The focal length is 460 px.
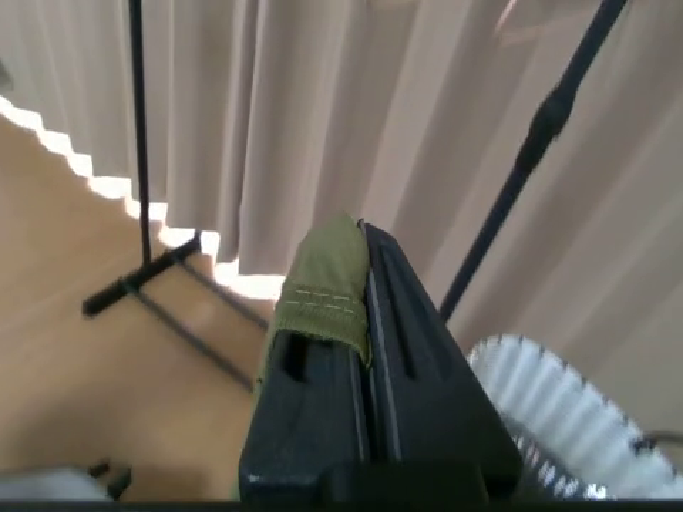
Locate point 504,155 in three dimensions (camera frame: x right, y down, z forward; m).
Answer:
(0.262, -0.162, 0.766)

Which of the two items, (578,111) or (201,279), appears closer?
(578,111)

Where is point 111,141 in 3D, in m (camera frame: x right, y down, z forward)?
(-0.585, -0.291, 1.151)

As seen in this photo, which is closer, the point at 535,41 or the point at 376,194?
the point at 535,41

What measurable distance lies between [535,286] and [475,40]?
44.1cm

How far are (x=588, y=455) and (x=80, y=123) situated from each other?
1.34m

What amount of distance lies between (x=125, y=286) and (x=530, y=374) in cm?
91.5

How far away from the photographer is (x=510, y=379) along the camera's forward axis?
2.513 ft

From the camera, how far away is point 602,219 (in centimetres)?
74.7

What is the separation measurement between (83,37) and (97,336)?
685mm

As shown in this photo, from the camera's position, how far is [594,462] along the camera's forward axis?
0.69m

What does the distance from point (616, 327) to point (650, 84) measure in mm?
428

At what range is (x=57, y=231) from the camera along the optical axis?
122.5 cm

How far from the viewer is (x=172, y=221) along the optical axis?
3.992 ft

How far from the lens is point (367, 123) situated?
32.33 inches

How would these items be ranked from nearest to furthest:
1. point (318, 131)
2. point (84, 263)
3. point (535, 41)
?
point (535, 41)
point (318, 131)
point (84, 263)

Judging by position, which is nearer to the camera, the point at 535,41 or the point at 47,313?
the point at 535,41

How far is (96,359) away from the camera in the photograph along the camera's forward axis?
0.98 metres

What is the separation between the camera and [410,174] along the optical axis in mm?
869

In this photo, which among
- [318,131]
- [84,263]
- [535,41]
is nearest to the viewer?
[535,41]

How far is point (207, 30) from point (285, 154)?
0.896 ft

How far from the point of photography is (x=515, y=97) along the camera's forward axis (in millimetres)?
710

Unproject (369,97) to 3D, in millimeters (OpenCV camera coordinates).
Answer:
(46, -266, 787)
